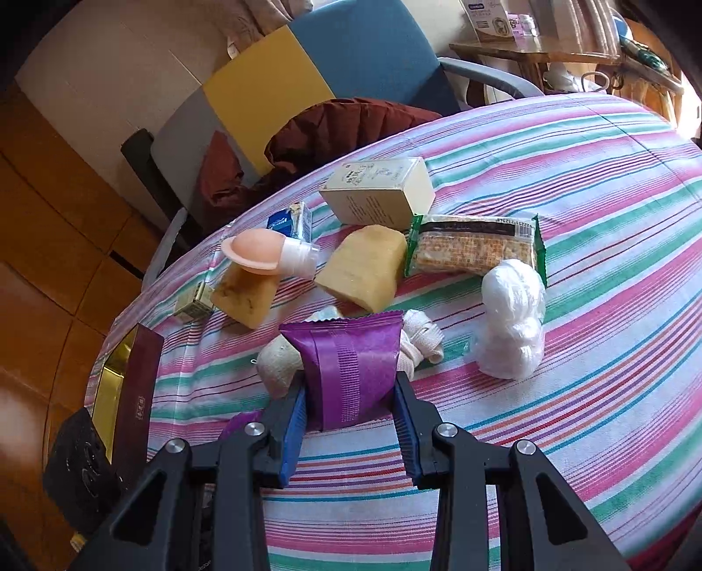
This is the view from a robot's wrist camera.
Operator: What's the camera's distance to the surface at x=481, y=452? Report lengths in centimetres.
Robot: 6.3 cm, roughly.
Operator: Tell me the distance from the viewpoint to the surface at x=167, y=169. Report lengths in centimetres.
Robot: Close to 82.3 cm.
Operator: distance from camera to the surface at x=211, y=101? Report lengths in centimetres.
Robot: Roughly 65.4 cm.
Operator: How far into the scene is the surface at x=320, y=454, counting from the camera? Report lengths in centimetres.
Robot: Somewhere near 16.4 cm.
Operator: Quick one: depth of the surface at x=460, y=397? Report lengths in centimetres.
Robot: The surface at x=460, y=397 sits about 14.5 cm away.
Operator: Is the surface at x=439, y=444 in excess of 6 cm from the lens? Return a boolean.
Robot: True
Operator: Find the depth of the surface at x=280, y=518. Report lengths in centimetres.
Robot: Roughly 14.6 cm.
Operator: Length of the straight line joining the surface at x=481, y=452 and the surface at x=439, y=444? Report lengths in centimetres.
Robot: roughly 1.3 cm
